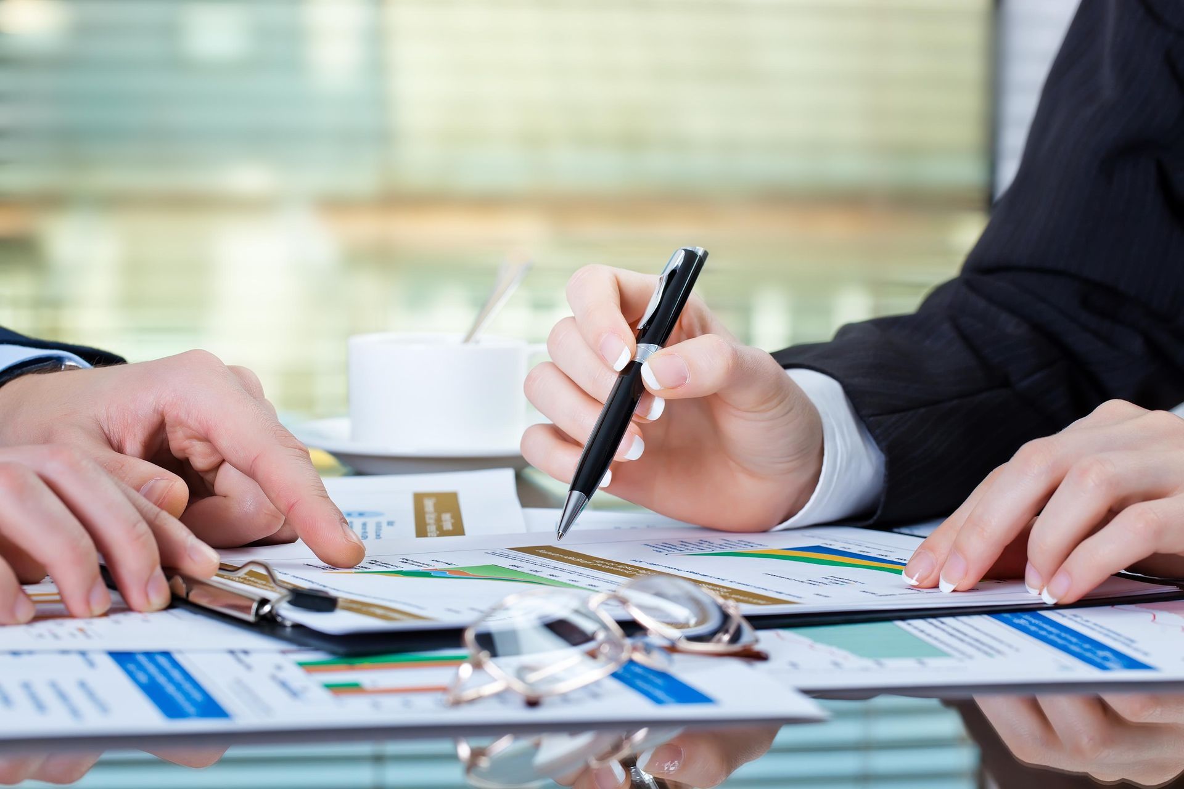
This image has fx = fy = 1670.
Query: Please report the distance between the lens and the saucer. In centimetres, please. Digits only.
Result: 91.0
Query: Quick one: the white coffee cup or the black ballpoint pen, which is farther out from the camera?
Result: white coffee cup
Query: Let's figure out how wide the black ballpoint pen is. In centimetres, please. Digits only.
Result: 1.1
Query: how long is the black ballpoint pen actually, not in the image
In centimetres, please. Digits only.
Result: 13.3
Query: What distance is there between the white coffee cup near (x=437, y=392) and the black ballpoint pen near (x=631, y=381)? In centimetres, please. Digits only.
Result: 24.6
